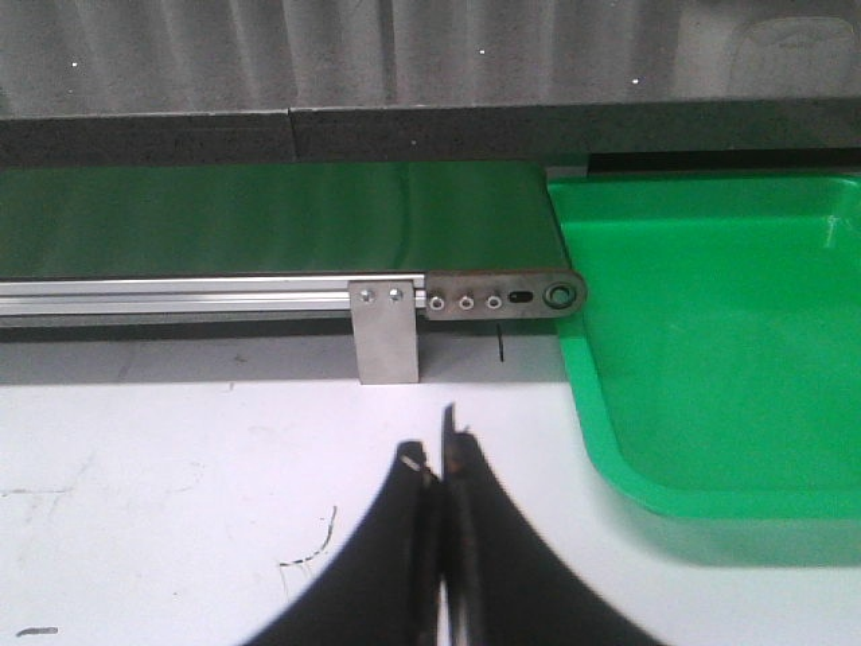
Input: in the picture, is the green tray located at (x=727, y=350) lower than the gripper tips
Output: No.
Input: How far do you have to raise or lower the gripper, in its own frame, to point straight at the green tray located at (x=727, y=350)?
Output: Down by 0.087 meters.
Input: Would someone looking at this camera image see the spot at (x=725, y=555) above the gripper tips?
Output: No.
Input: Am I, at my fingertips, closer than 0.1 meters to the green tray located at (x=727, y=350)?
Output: No.
